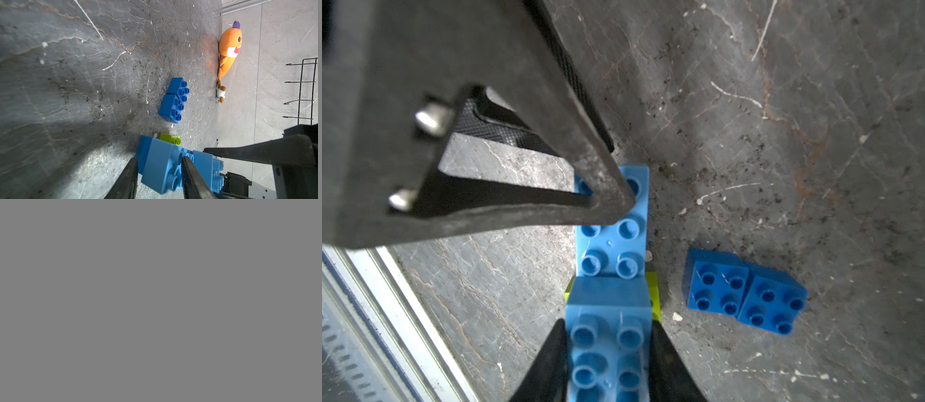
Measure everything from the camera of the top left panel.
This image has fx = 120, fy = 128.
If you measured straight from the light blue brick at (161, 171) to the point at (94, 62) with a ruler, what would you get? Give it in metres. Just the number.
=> 0.093
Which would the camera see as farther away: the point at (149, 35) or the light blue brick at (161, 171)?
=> point at (149, 35)
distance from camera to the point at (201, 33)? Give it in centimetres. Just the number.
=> 33.4
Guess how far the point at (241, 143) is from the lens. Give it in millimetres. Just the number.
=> 665
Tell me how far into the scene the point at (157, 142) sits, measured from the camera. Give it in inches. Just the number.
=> 3.9
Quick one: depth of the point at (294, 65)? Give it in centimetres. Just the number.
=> 54.2
